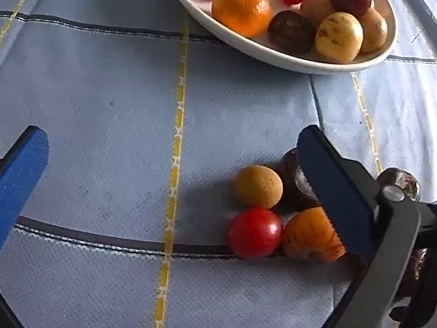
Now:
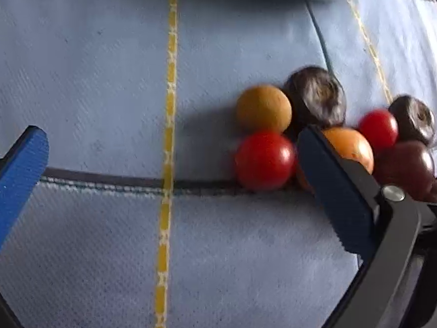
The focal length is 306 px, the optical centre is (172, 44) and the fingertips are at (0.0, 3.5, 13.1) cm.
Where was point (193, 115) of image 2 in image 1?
[194, 187]
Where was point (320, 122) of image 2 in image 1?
[308, 200]
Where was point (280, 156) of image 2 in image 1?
[269, 230]
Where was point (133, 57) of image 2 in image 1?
[142, 130]
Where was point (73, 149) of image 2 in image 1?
[84, 213]
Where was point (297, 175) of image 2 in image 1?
[282, 247]
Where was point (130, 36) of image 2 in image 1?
[140, 108]
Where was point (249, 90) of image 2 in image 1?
[246, 169]
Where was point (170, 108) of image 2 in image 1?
[173, 180]
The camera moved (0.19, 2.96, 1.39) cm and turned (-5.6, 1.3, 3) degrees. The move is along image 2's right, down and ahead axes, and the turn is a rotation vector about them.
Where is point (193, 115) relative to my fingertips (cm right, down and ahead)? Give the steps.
In image 1: (194, 187)
Lens distortion: too large to triangulate
Depth ≈ 16.3 cm
Right of the camera = (x - centre x) · depth / focal length = (193 - 172) · 16.3 / 306 = 1.1 cm
Down from the camera = (y - centre y) · depth / focal length = (115 - 44) · 16.3 / 306 = 3.8 cm
Offset = (right, down, depth) - fingertips = (1.1, 3.8, 16.3) - (0.0, 3.5, 13.1) = (1.1, 0.3, 3.2) cm
Between the fingers? no
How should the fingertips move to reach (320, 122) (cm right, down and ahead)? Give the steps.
In image 1: (308, 200)
Lens distortion: too large to triangulate
Depth ≈ 14.3 cm
Right of the camera ≈ 7.8 cm
Down from the camera ≈ 4.1 cm
Offset = (right, down, depth) - fingertips = (7.8, 4.1, 14.3) - (0.0, 3.5, 13.1) = (7.8, 0.6, 1.2) cm
Between the fingers? no
